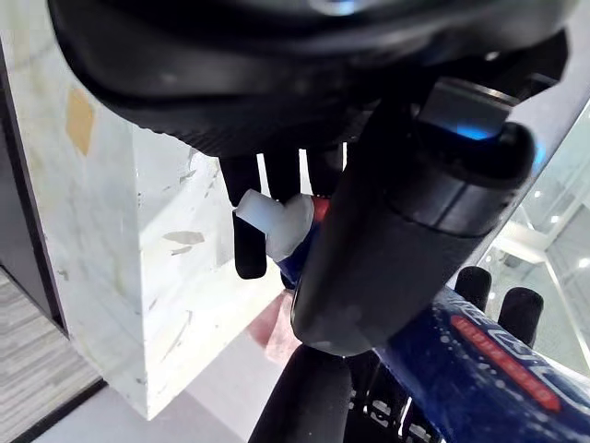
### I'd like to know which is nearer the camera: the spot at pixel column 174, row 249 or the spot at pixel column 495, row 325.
The spot at pixel column 495, row 325.

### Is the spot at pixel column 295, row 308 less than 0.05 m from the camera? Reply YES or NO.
NO.

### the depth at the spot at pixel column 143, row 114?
~0.059 m.

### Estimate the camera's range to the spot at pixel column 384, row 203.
~0.055 m.

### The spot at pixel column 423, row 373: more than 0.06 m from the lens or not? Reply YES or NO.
YES.

